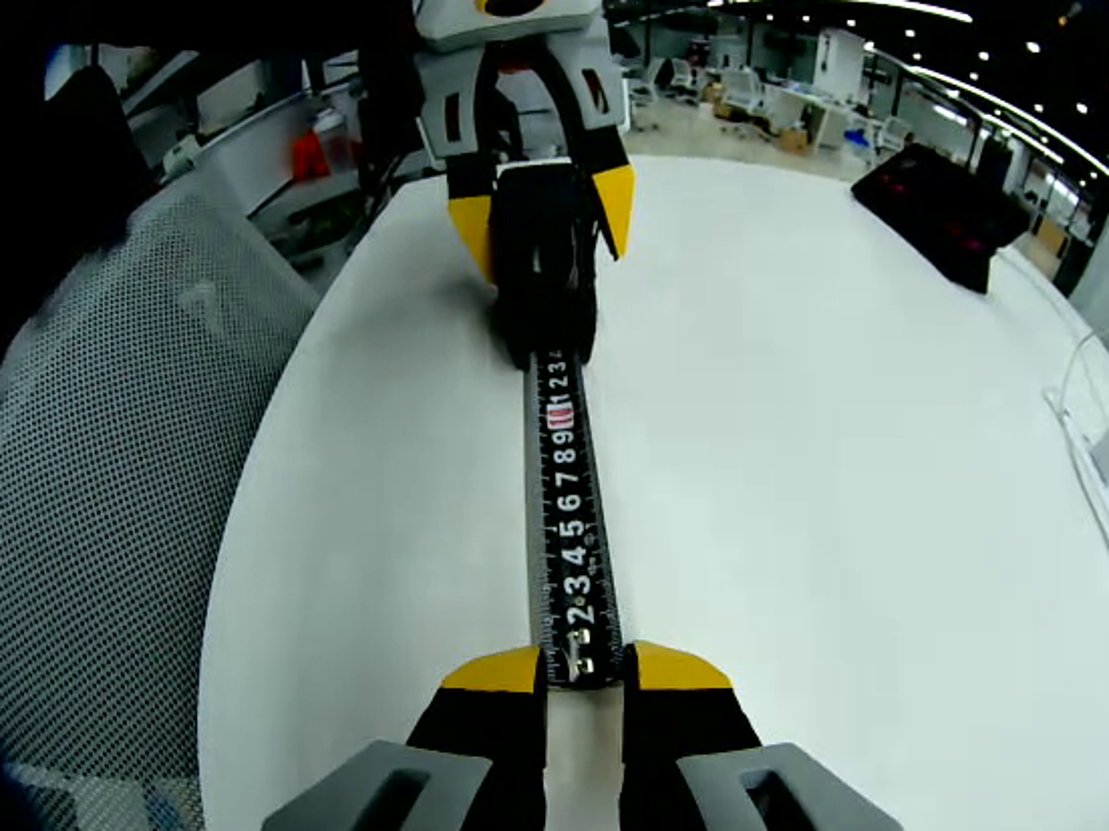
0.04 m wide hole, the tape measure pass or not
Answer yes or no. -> yes
